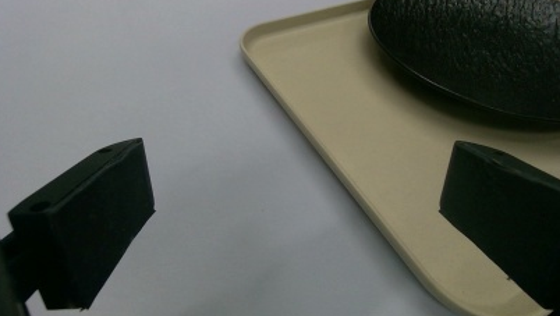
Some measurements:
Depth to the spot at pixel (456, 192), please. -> About 8.9 cm.
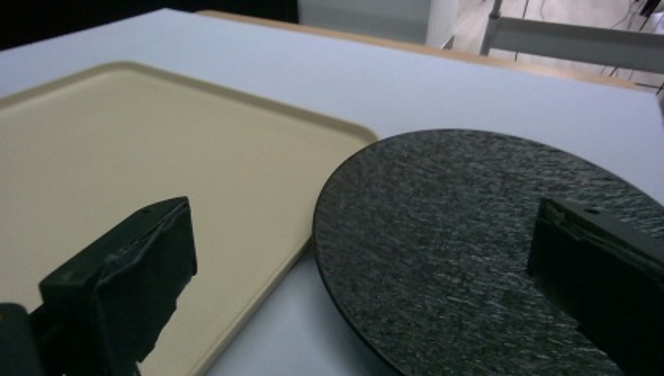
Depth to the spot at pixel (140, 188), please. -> About 25.4 cm.
